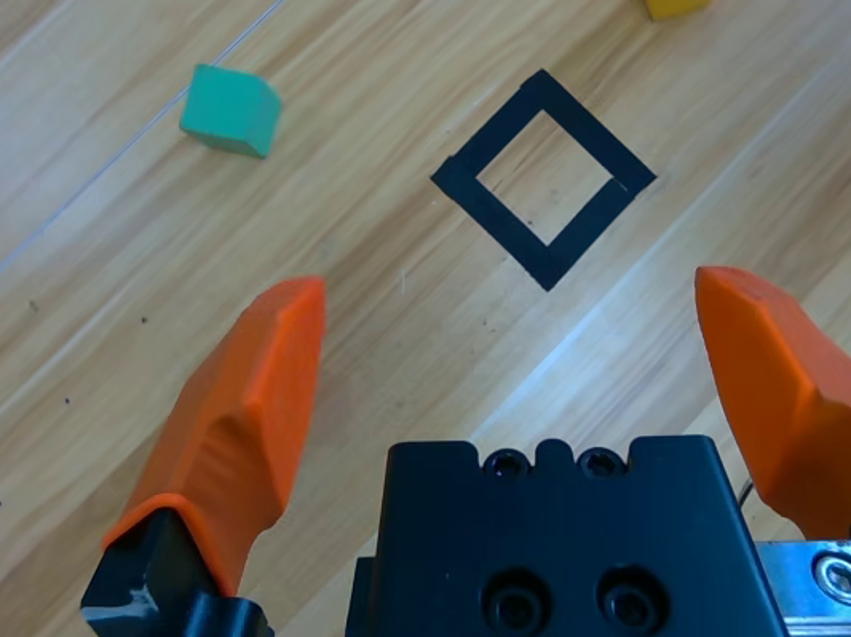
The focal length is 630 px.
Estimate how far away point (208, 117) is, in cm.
36.0
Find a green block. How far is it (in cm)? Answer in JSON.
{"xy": [230, 112], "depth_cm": 36.0}
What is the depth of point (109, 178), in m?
0.398
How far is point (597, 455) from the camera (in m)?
0.081
